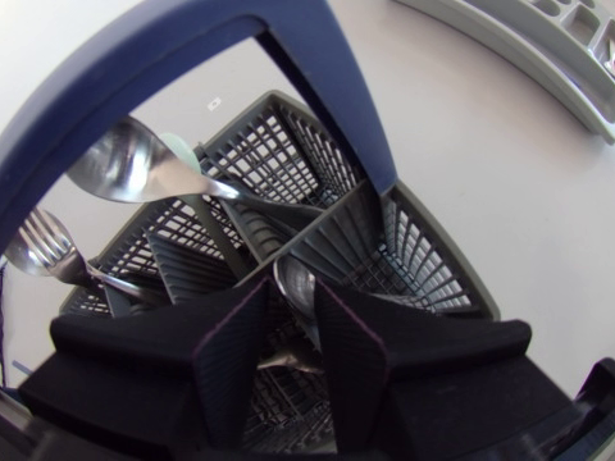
How far is point (258, 140) from me, looking through this camera in millimetres? -> 151
whats closer to the camera point (299, 103) or point (365, 76) -> point (299, 103)
How far into the scene is point (336, 83), counting from the camera in millimetres? -> 52
the depth at point (509, 307) in millimetres? -> 172
What's the camera's distance to point (418, 204) in millimetres? -> 100
Estimate the real-world distance between point (258, 140) and point (387, 263). Measure in millimetres. -> 115
